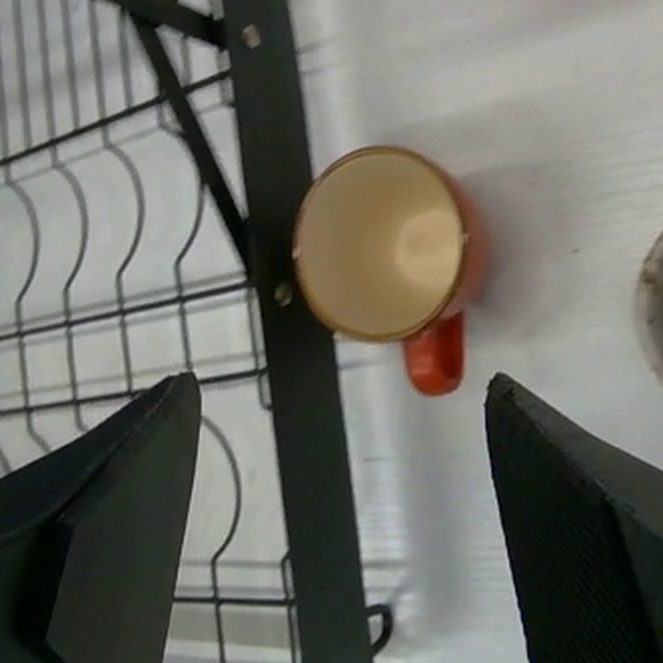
Is the target, the cup at (390, 234), left or right of where the fingers are?

Right.

Am I to the right of the rack at (56, 166), meaning I should slide left? Write 1 for yes and 0 for no.

1

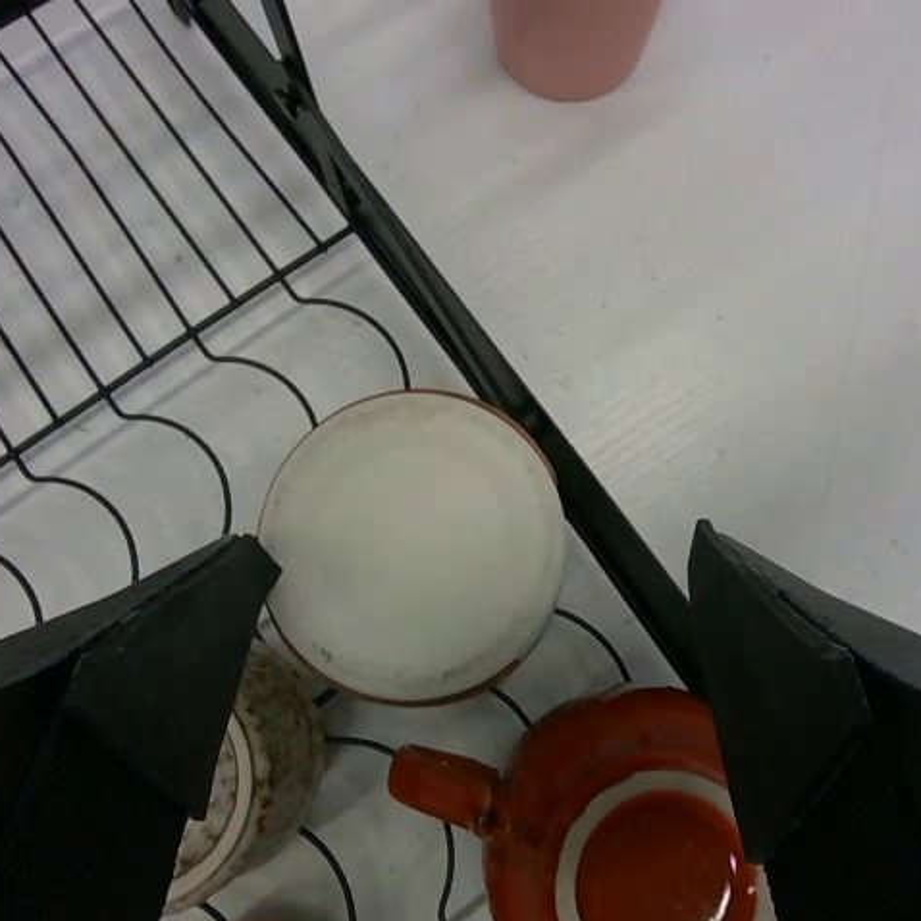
Is the target, the tall pink tumbler, left or right of where the fingers are?

Right.

